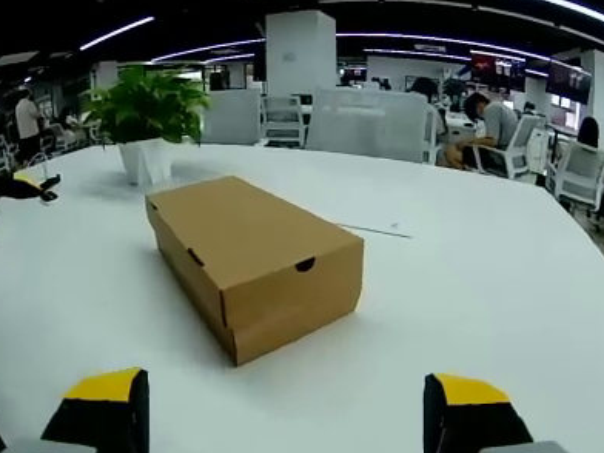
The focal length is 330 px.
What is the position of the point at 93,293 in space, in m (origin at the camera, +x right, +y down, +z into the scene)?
(-0.282, 0.092, 0.369)

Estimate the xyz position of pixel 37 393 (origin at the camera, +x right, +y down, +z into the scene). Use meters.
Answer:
(-0.252, 0.165, 0.205)

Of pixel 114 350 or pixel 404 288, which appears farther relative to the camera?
pixel 404 288

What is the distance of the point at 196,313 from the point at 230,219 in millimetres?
117

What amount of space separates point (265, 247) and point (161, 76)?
2.357 ft

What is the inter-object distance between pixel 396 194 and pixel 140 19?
536.4 cm

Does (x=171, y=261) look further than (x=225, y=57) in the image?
No

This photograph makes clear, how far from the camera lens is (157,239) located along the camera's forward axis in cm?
46.0

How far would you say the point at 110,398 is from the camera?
0.232ft

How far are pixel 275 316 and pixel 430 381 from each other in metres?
0.197

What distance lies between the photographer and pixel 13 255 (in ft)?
1.445

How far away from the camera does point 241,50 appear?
4999mm

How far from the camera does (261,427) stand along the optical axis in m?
0.222

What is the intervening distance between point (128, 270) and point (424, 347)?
40.7 cm

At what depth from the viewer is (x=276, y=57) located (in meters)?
5.152

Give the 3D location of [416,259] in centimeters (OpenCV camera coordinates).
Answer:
(17.7, 5.0, 47.6)

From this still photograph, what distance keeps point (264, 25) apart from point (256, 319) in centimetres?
598.8

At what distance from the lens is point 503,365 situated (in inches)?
10.64

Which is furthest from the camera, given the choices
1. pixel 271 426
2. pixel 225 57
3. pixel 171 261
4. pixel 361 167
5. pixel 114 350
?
pixel 225 57

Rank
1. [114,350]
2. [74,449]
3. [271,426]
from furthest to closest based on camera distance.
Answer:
[114,350] → [271,426] → [74,449]

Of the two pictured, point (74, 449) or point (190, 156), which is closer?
point (74, 449)

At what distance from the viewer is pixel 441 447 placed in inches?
2.82

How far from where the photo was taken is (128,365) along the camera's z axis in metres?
0.266
